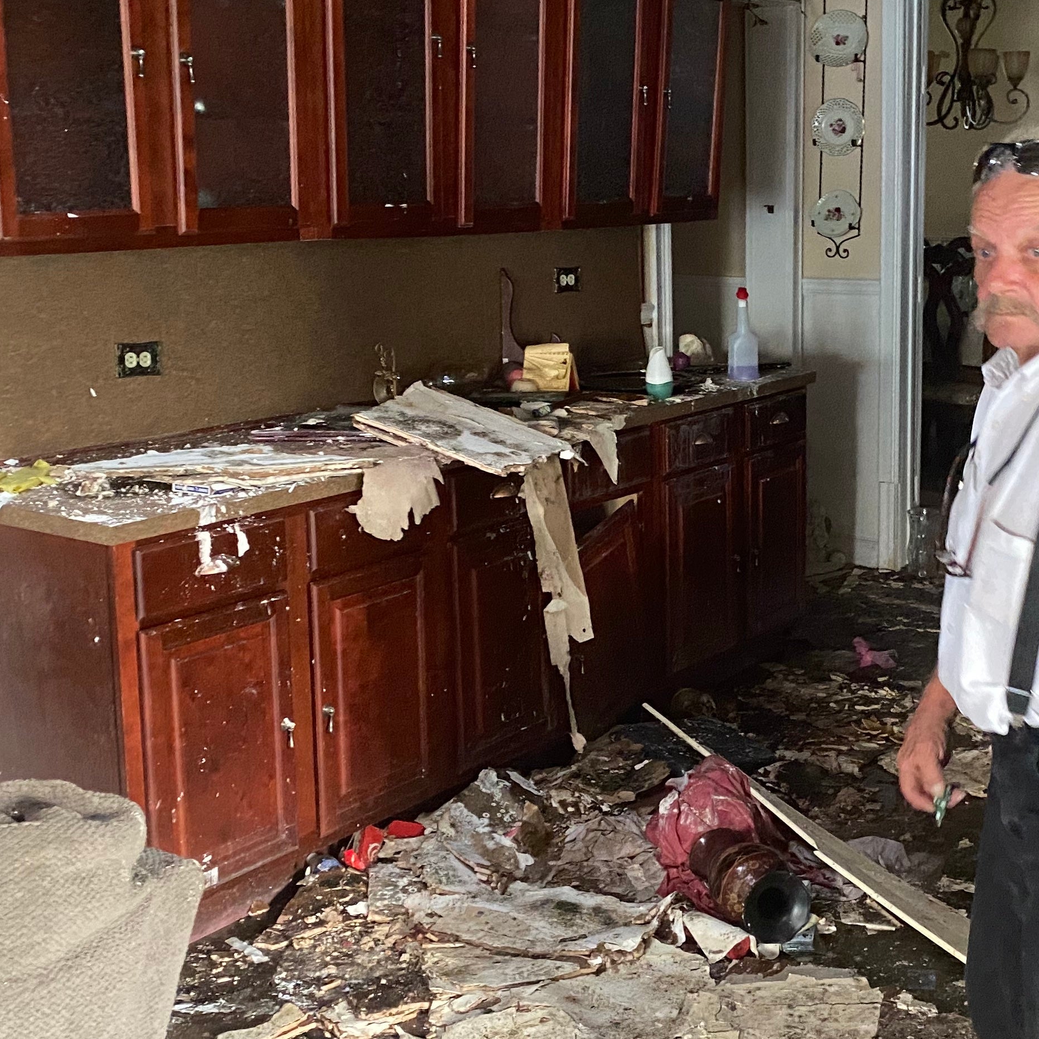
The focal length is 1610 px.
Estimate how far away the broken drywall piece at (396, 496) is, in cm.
341.8
